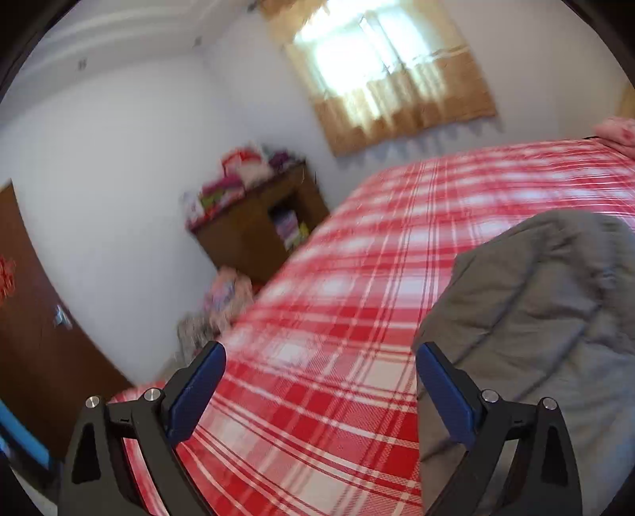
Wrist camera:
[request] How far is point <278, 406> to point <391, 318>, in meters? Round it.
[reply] approx. 0.2 m
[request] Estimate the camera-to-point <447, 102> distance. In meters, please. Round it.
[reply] approx. 1.4 m
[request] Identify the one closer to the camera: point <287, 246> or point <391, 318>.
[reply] point <391, 318>
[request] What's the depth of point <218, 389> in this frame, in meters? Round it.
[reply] approx. 0.4 m
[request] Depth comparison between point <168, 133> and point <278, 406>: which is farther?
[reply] point <168, 133>
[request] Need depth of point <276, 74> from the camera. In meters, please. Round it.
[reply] approx. 1.8 m
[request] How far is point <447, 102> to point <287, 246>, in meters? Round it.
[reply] approx. 1.8 m
